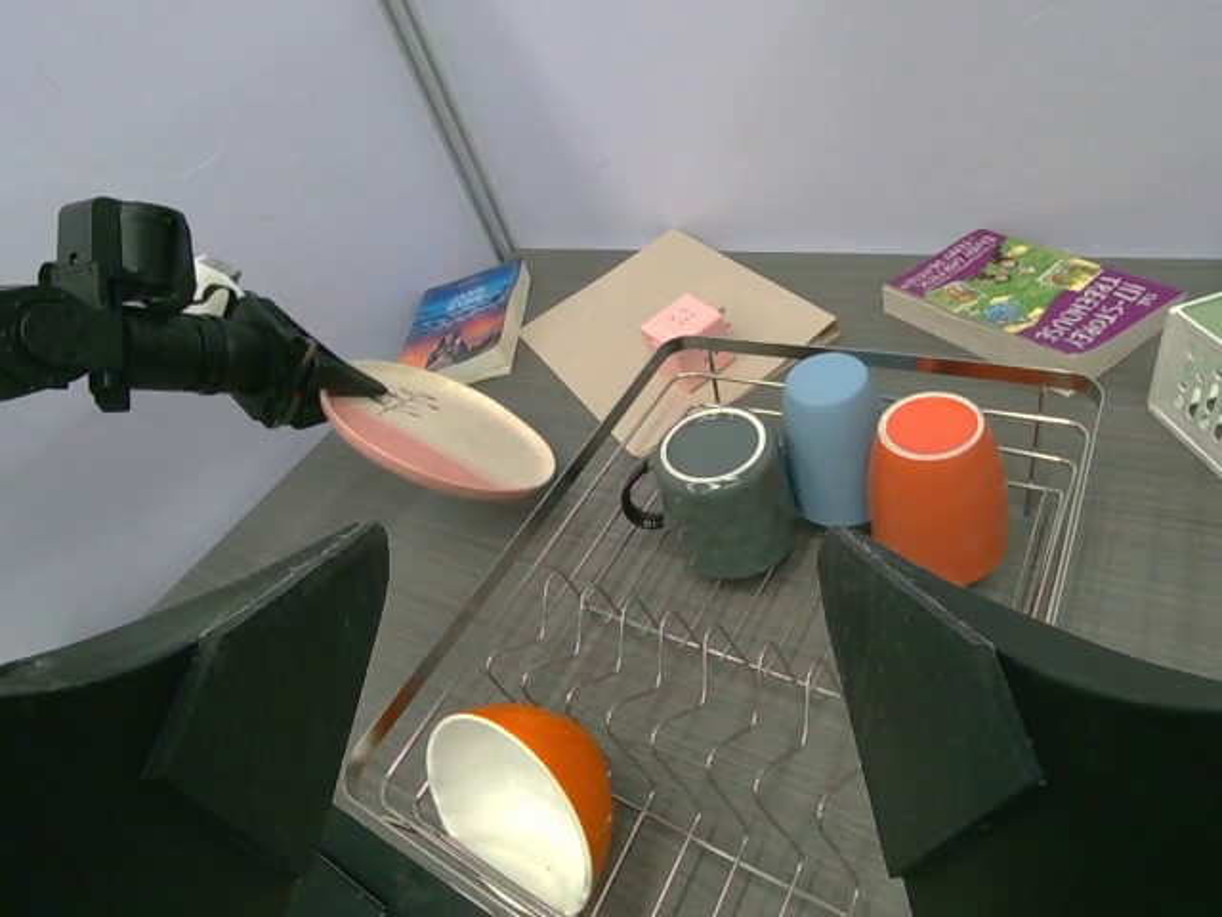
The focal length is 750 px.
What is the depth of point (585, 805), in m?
0.356
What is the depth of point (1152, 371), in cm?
56.7
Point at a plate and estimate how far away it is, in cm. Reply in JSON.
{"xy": [440, 434], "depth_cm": 63.4}
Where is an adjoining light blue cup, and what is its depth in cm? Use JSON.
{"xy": [829, 402], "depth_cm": 46.2}
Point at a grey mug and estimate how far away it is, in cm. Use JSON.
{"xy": [718, 467], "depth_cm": 47.3}
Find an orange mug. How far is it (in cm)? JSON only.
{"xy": [936, 457], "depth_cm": 40.7}
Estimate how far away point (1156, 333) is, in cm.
59.1
